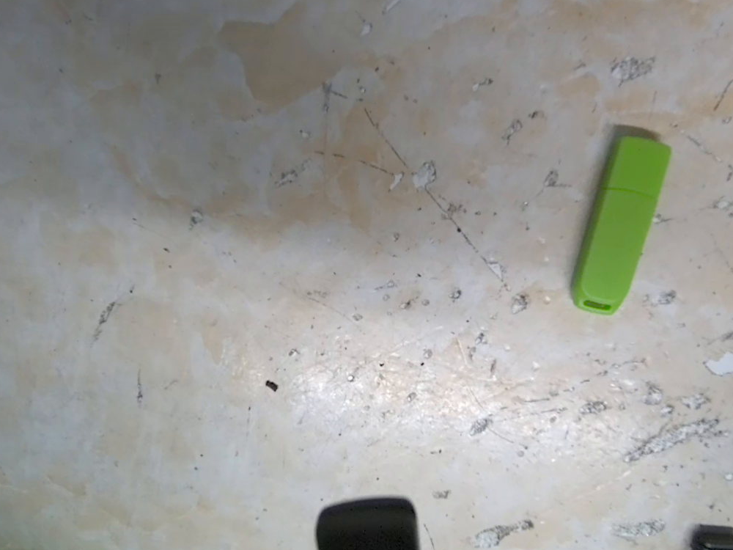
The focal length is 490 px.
Prompt: How far should the jaws open to grab the green flash drive @ column 635, row 174?
Response: Probably around 21 mm.

Prompt: Looking at this photo, is the dark drive @ column 717, row 549 or the green flash drive @ column 635, row 174 farther from where the picture was taken?
Response: The dark drive.

